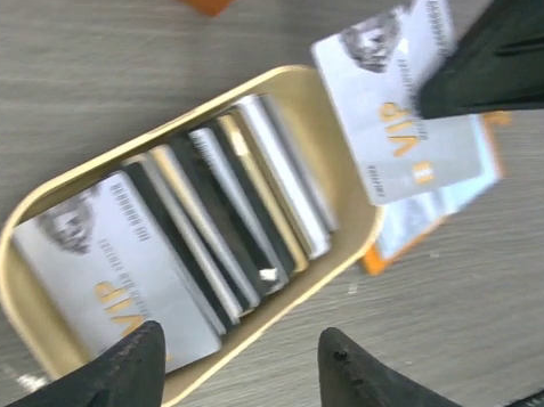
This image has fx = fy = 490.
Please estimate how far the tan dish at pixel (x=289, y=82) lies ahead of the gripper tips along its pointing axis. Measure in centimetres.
14.9 centimetres

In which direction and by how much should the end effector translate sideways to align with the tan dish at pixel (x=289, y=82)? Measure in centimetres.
Right by 2.3 centimetres

